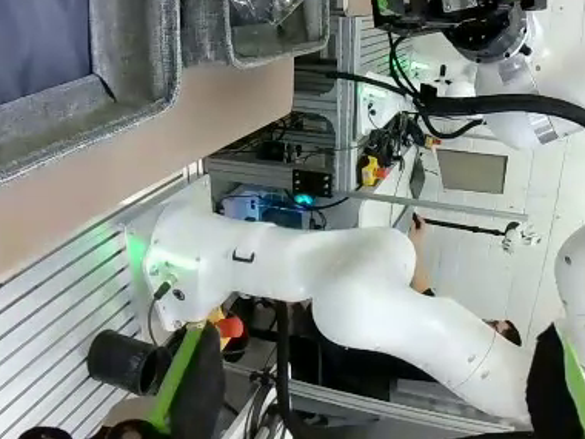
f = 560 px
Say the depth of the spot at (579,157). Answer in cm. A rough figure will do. Close to 303 centimeters.
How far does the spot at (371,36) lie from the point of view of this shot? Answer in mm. I'd say 1917 millimeters.
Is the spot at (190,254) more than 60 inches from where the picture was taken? no
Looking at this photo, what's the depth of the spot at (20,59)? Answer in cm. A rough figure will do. 40 centimeters from the camera.
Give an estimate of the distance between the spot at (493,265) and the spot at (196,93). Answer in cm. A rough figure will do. ~322 centimeters
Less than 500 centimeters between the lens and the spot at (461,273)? yes
